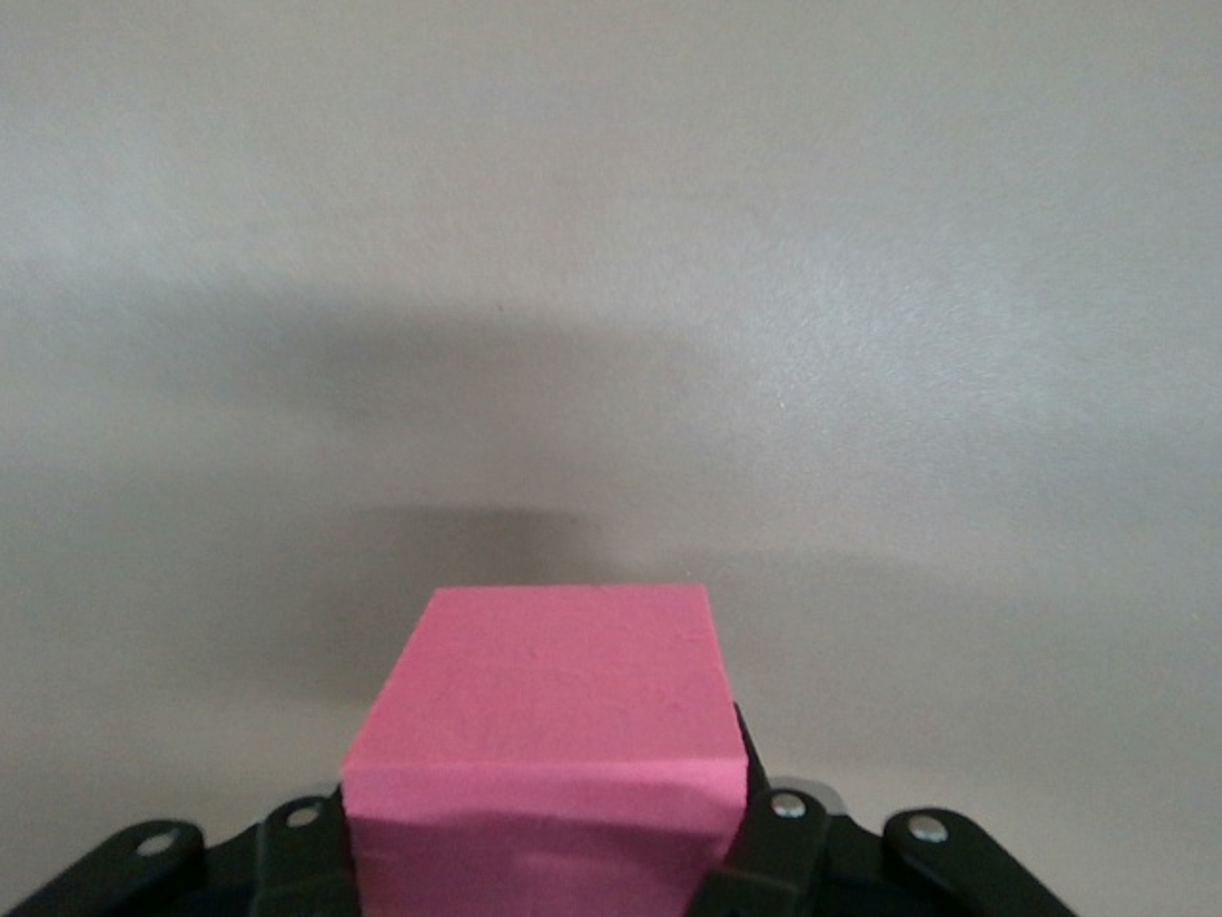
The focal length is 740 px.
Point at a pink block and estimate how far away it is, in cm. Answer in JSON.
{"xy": [545, 765], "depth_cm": 10.6}
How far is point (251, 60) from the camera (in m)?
0.225
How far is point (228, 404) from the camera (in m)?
0.244
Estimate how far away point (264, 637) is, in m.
0.257
